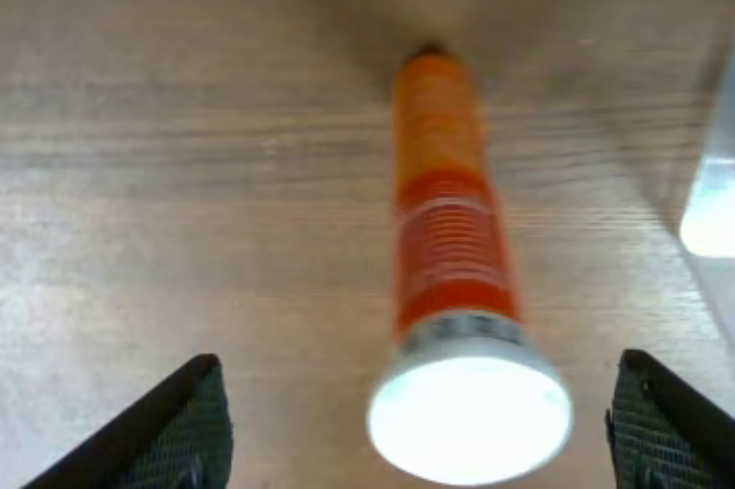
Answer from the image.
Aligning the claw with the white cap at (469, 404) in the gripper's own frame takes 0.8 centimeters right and 1.8 centimeters down.
